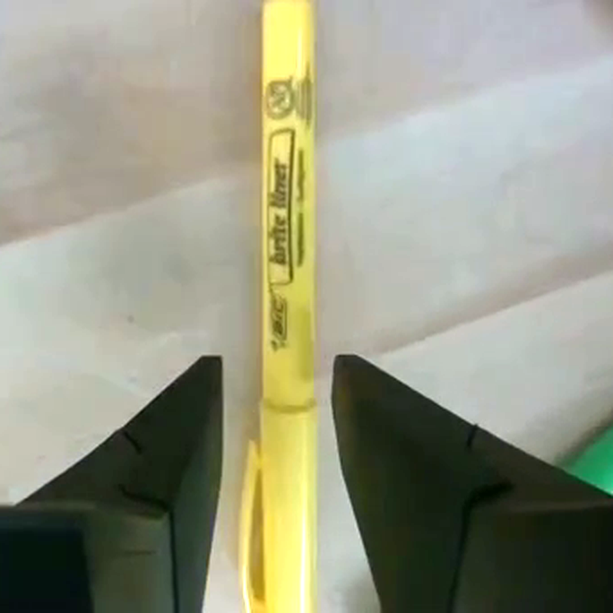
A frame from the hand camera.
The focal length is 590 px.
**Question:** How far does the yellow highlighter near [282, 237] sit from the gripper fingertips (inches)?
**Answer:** Approx. 1.1 inches

